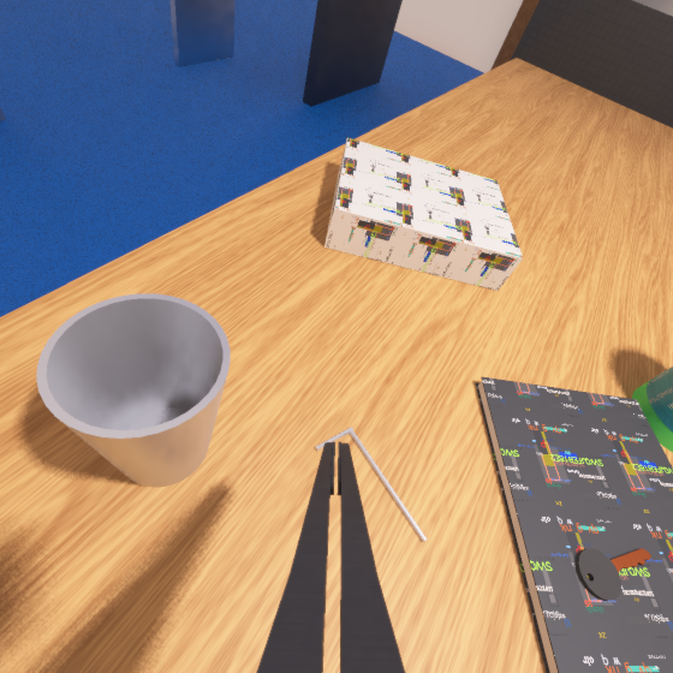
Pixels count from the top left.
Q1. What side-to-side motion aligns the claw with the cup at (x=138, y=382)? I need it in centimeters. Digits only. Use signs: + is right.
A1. -10.6

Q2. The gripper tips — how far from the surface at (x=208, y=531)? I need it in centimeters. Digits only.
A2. 11.3

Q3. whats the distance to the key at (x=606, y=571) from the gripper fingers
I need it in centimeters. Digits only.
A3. 20.2

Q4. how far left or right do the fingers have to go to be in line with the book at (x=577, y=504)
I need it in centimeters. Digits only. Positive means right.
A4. 15.2

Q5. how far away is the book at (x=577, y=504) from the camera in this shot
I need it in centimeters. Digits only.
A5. 24.7

